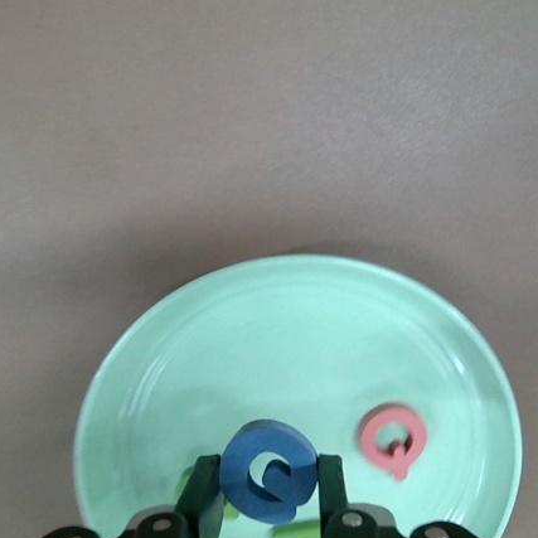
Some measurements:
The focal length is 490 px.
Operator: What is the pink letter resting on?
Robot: The mint-green plate.
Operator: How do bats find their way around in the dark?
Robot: Most bats use echolocation, making high-pitched sounds and listening for the echoes.
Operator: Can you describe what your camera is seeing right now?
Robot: My gripper is holding a blue letter Q above a round mint-green plate on a brownish-grey surface, with a pink letter Q and some green pieces on the plate.
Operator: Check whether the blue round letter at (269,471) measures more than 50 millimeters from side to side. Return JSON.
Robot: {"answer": false}
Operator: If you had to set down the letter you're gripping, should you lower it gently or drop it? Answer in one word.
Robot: Gently
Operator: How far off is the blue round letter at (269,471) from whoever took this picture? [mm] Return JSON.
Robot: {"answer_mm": 151}
